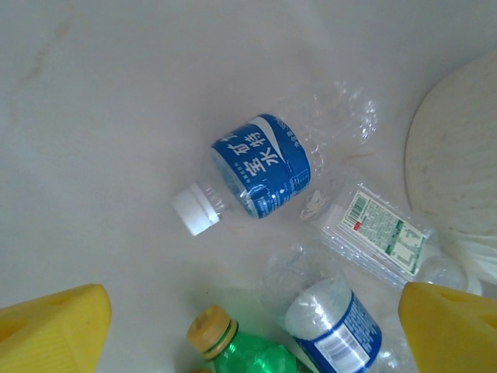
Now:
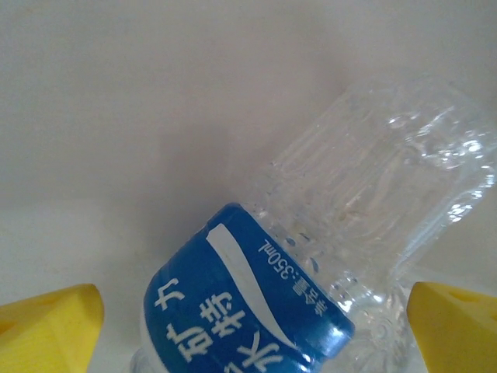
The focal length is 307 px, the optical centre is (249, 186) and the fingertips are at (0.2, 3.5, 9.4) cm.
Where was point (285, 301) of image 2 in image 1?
[282, 136]
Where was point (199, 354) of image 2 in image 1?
[243, 153]
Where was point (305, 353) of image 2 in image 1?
[287, 163]
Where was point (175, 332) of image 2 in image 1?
[232, 146]
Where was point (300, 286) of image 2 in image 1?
[289, 133]
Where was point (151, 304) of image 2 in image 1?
[219, 142]
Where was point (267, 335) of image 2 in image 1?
[273, 150]
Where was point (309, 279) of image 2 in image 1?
[293, 132]
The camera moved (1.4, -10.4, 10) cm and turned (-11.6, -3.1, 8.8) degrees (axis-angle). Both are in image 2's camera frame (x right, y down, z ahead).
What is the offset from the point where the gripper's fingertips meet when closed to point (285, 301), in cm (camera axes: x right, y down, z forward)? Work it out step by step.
In image 1: (282, 136)
Lens distortion: small
Without the rotation = (282, 136) rotated by (11.6, 3.1, -8.8) degrees = (288, 62)
Parallax in y = 62 - 301 = -239 px
Pixels from centre = 62 - 186 = -124 px
Depth = (focal length * move down - pixels from centre * move ahead) / parallax = (307 * (-10.4) - (-124) * 10) / (-239) = (-3192.8 - (-1240)) / (-239) = -1952.8 / (-239) = 8.2 cm
Right of the camera = (x - centre x) * depth / focal length = (285 - 249) * 8.2 / 307 = 1.0 cm
Down from the camera = (y - centre y) * depth / focal length = (301 - 186) * 8.2 / 307 = 3.1 cm
Offset = (right, down, depth) - fingertips = (1.0, 3.1, 8.2) - (0.2, 3.5, 9.4) = (0.8, -0.4, -1.2) cm
Between the fingers? yes
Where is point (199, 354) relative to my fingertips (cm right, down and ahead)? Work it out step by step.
In image 1: (243, 153)
Lens distortion: small
Without the rotation = (243, 153) rotated by (11.6, 3.1, -8.8) degrees = (250, 88)
Parallax in y = 88 - 354 = -266 px
Pixels from centre = 88 - 186 = -98 px
Depth = (focal length * move down - pixels from centre * move ahead) / parallax = (307 * (-10.4) - (-98) * 10) / (-266) = (-3192.8 - (-980)) / (-266) = -2212.8 / (-266) = 8.3 cm
Right of the camera = (x - centre x) * depth / focal length = (199 - 249) * 8.3 / 307 = -1.4 cm
Down from the camera = (y - centre y) * depth / focal length = (354 - 186) * 8.3 / 307 = 4.5 cm
Offset = (right, down, depth) - fingertips = (-1.4, 4.5, 8.3) - (0.2, 3.5, 9.4) = (-1.6, 1.0, -1.1) cm
Between the fingers? yes
